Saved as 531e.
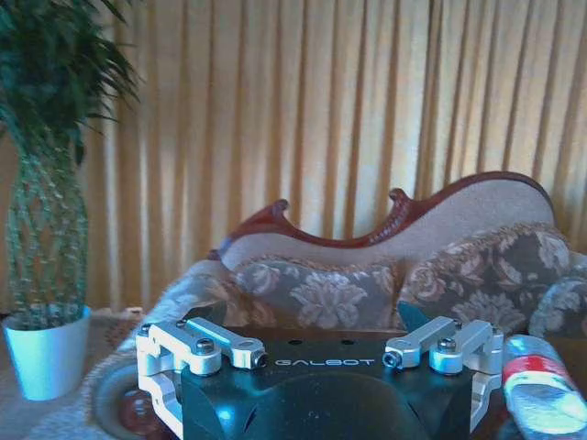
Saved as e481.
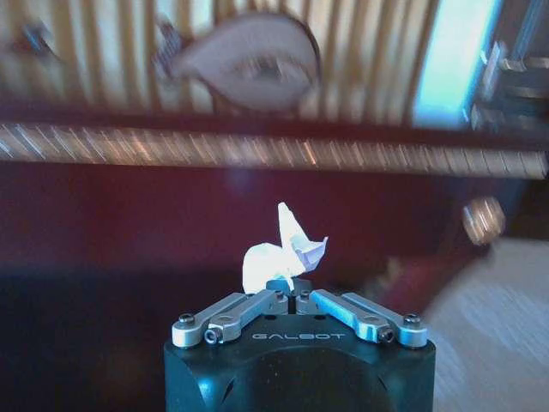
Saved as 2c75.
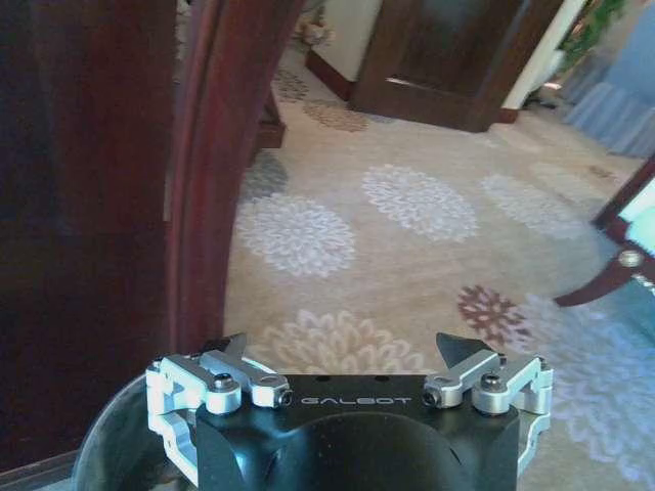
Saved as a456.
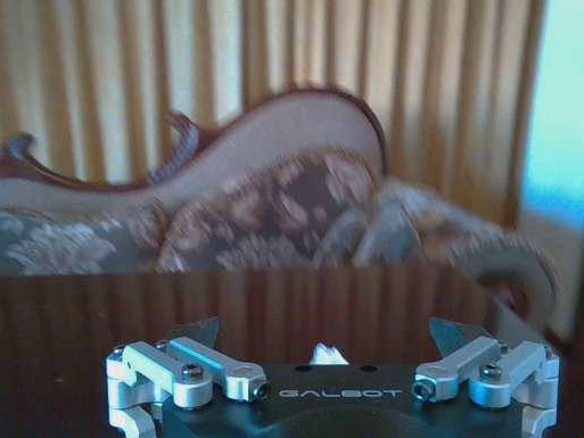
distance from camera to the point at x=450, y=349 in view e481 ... 3.7 ft.
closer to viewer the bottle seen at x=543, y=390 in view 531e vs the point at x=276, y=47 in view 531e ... The bottle seen at x=543, y=390 in view 531e.
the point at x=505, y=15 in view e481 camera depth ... 5.0 ft.
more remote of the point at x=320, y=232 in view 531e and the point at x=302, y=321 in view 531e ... The point at x=320, y=232 in view 531e.
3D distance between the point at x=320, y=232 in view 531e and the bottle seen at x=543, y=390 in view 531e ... 6.3 ft.
